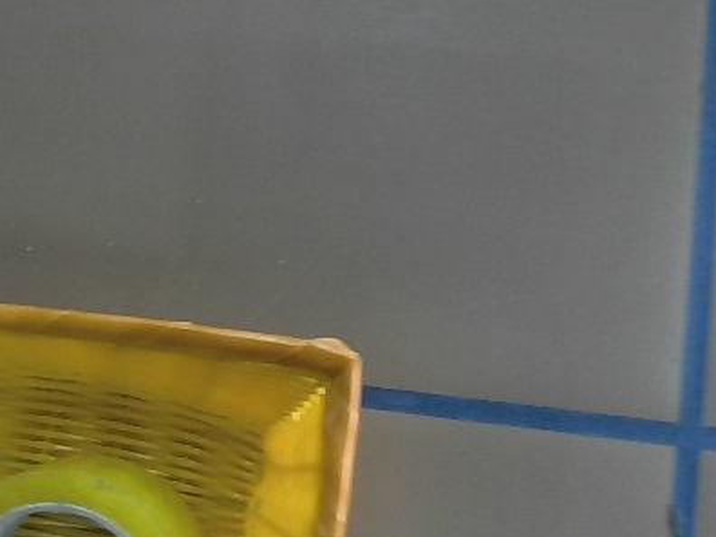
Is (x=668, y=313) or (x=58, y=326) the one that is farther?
(x=668, y=313)

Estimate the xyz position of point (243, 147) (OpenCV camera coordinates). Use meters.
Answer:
(-0.053, -0.056, 0.386)

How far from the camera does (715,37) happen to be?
389mm

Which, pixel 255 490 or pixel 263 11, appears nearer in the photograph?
pixel 255 490

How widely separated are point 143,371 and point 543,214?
187mm

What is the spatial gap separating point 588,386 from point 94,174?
0.242 m

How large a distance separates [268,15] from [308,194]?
0.286 feet

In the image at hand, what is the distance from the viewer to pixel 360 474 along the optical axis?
1.197 ft

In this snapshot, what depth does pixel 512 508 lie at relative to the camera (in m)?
0.363

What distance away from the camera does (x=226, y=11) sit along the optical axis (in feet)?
1.293

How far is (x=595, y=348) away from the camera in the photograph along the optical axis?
37.1 centimetres

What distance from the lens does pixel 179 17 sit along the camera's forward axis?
394 millimetres

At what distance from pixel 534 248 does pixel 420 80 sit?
0.092 metres

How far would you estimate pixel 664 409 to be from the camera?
36.7 centimetres

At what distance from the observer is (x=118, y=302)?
1.235 feet

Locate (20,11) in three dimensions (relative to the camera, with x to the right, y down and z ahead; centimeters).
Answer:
(-16.2, -12.4, 39.5)

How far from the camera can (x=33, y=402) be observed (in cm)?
36.2

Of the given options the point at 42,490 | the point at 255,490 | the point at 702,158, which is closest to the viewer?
the point at 42,490

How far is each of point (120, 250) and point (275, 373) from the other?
112 mm

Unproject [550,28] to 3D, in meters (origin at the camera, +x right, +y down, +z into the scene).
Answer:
(0.086, -0.108, 0.390)

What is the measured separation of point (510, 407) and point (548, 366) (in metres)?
0.025

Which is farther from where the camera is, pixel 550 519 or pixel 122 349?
pixel 550 519

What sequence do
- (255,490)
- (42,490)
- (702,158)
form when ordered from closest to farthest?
(42,490) → (255,490) → (702,158)
